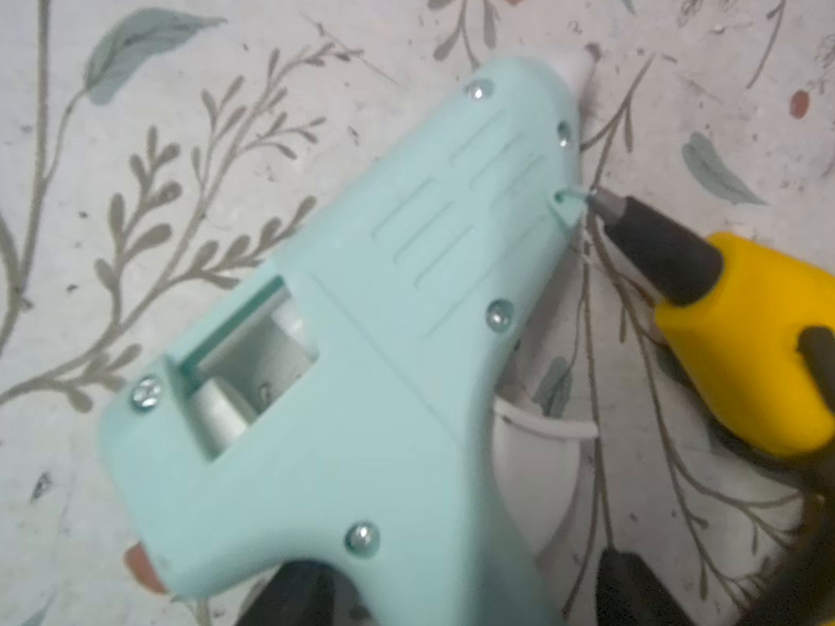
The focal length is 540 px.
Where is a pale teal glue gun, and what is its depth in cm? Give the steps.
Position in the image: (295, 439)
Edge pixels: (102, 428), (526, 413)
Size in pixels = sqrt((526 - 102)**2 + (428 - 413)**2) = 424 px
True size ~ 7.0 cm
Depth = focal length * true size / size in pixels = 540 * 7.0 / 424 = 8.9 cm
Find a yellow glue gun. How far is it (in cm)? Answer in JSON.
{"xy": [811, 376], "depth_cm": 9.6}
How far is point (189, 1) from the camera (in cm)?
10.9
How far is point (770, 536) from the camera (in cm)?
12.9
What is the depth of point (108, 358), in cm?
9.9
